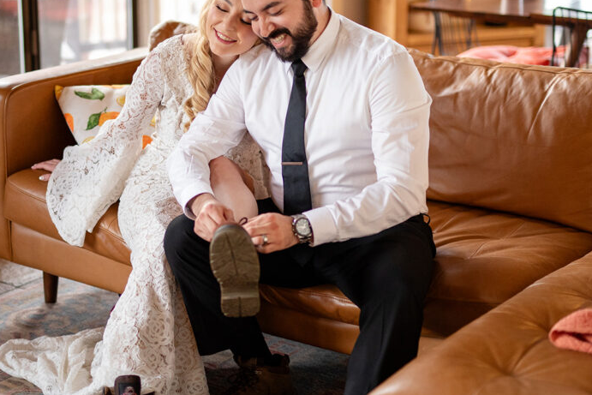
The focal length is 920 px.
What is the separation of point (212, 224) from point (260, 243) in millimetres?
122

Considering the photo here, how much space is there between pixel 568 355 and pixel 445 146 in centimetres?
99

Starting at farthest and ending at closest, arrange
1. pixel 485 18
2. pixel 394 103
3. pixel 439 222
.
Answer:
pixel 485 18 → pixel 439 222 → pixel 394 103

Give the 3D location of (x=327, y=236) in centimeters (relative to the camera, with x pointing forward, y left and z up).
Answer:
(206, -7, -9)

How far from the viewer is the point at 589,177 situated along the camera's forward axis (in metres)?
2.42

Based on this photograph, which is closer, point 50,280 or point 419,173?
point 419,173

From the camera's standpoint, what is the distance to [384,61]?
215 cm

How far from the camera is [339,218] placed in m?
2.05

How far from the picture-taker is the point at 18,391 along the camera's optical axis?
2.38 metres

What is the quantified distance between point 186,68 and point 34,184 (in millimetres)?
586

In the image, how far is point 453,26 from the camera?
5.85m

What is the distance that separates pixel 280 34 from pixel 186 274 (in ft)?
2.01

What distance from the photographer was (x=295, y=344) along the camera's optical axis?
2.71 meters

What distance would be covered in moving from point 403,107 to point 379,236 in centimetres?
30

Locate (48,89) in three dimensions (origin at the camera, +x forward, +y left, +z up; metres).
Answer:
(2.81, 0.76, 0.33)

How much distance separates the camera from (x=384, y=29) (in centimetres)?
575

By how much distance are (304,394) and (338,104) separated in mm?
767

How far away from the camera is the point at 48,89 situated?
2.81 meters

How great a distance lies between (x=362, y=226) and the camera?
81.5 inches

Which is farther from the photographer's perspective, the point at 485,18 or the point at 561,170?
the point at 485,18

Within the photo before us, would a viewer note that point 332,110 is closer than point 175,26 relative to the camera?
Yes

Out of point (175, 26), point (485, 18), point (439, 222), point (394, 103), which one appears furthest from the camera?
point (485, 18)

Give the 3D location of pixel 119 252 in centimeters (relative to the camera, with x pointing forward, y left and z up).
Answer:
(250, 48, -15)
